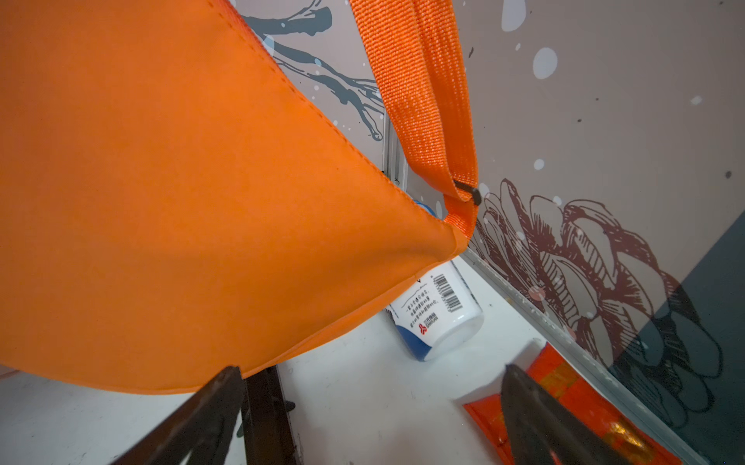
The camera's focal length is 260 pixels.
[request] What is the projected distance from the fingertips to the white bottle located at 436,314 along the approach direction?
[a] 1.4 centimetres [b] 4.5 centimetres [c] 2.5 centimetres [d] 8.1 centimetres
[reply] d
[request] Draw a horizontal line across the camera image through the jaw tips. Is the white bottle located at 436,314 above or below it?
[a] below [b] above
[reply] b
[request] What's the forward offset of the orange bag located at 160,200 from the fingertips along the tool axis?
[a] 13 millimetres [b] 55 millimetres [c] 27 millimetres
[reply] c
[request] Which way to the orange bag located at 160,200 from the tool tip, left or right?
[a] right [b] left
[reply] b
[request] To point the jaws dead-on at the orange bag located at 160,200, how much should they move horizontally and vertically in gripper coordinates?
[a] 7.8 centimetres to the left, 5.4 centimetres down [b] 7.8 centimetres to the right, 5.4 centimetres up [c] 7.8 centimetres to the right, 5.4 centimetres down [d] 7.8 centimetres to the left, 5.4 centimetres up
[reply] d
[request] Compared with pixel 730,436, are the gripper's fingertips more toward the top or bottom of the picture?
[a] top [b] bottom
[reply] a
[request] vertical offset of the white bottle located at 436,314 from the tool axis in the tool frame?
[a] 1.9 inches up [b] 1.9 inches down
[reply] b
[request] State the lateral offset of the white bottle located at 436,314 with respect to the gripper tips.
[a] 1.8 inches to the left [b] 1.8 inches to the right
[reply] b
